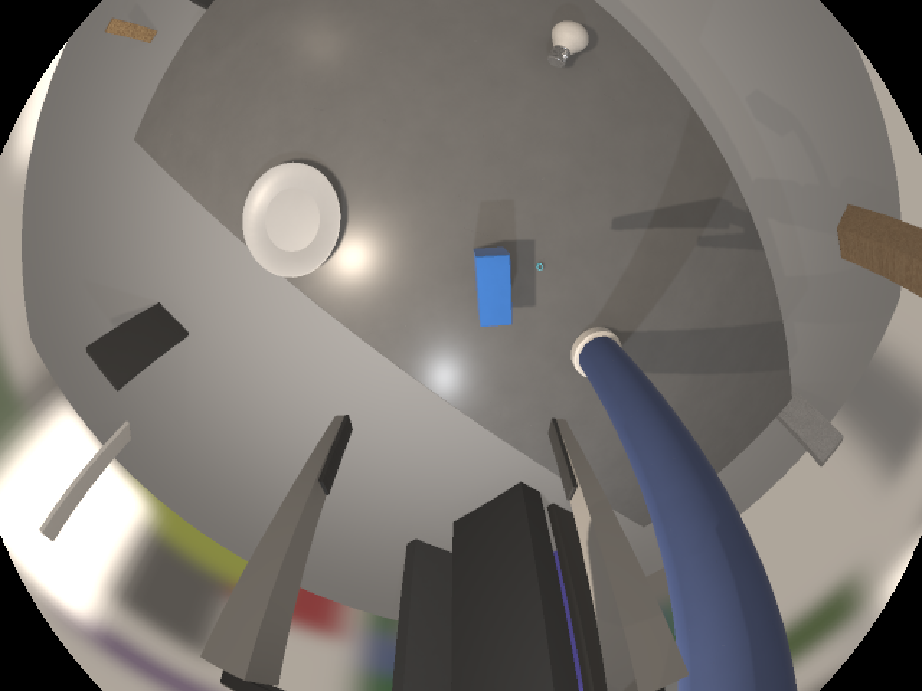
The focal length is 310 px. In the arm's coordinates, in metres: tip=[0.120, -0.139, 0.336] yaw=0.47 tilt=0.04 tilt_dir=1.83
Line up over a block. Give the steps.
Block: pixel (493, 287)
Going straight down, the gripper lands at: (455, 269)
Gap right in the image ≈ 0.048 m
Gap up in the image ≈ -0.007 m
Image right, in the arm's axes = (cos(yaw), sin(yaw)) = (cos(0.47), sin(0.47)) = (0.892, 0.453)
Image up, in the arm's axes = (-sin(yaw), cos(yaw)) = (-0.453, 0.892)
Move = gap right × image right + gap up × image up = 0.048 × (0.892, 0.453) + (-0.007) × (-0.453, 0.892) = (0.046, 0.015) m
New position = tip + move = (0.120, -0.139) + (0.046, 0.015) = (0.166, -0.124) m
Length of the move = √(0.046² + 0.015²) = 0.048 m
Lined up to begin with (within 0.02 m)? 0.048 ≥ 0.02, so no
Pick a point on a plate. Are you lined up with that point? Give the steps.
Plate: pixel (291, 219)
Going straight down, the gripper lands at: (455, 269)
Gap right in the image ≈ -0.251 m
Gap up in the image ≈ 0.089 m
Image right, in the arm's axes = (cos(yaw), sin(yaw)) = (cos(0.47), sin(0.47)) = (0.892, 0.453)
Image up, in the arm's axes = (-sin(yaw), cos(yaw)) = (-0.453, 0.892)
Move = gap right × image right + gap up × image up = -0.251 × (0.892, 0.453) + 0.089 × (-0.453, 0.892) = (-0.264, -0.034) m
New position = tip + move = (0.120, -0.139) + (-0.264, -0.034) = (-0.144, -0.173) m
Length of the move = √((-0.264)² + (-0.034)²) = 0.266 m
Lined up (within 0.02 m)? 0.266 ≥ 0.02, so no
